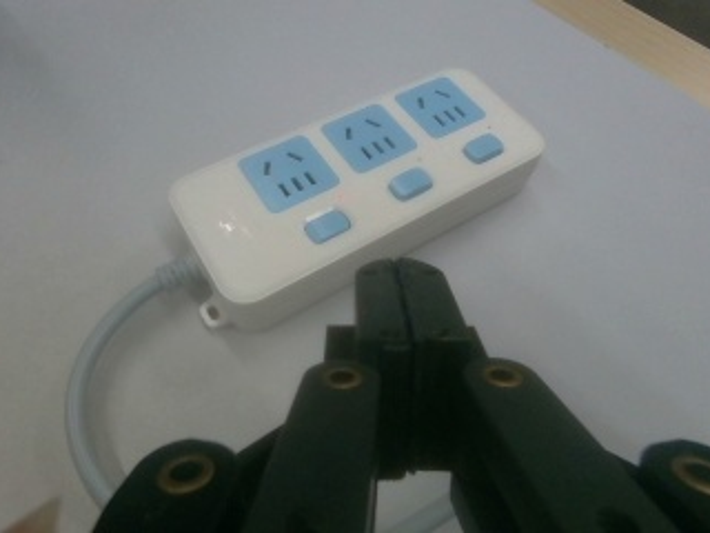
<question>Distance of the strip seen at (x=360, y=209) from the lens?
A) 38.3 centimetres
B) 10.7 centimetres
C) 5.7 centimetres
D) 20.3 centimetres</question>
<answer>D)</answer>
<question>Length of the straight line joining the strip seen at (x=360, y=209) and point (x=154, y=280)?
A) 6.2 centimetres
B) 8.8 centimetres</question>
<answer>B)</answer>
<question>how far away is point (x=602, y=369) from point (x=387, y=172)
A) 12.5 centimetres
B) 27.3 centimetres
C) 2.6 centimetres
D) 5.7 centimetres</question>
<answer>A)</answer>
<question>Give the depth of point (x=271, y=320) relative to the camera.
A) 10.8 centimetres
B) 19.9 centimetres
C) 5.8 centimetres</question>
<answer>B)</answer>
<question>What's the distance to point (x=107, y=256) from the camera position?
A) 11.6 centimetres
B) 77.1 centimetres
C) 41.0 centimetres
D) 21.8 centimetres</question>
<answer>D)</answer>
<question>Which lies at a shorter distance from the camera: point (x=154, y=280) or point (x=211, y=101)?
A) point (x=154, y=280)
B) point (x=211, y=101)</question>
<answer>A)</answer>
<question>What's the depth of point (x=387, y=172) in this frame?
A) 7.1 centimetres
B) 12.3 centimetres
C) 21.3 centimetres
D) 4.1 centimetres</question>
<answer>C)</answer>
<question>Report the point-to-point distance between point (x=271, y=320) and point (x=107, y=256).
A) 14.0 centimetres
B) 8.5 centimetres
C) 5.2 centimetres</question>
<answer>B)</answer>
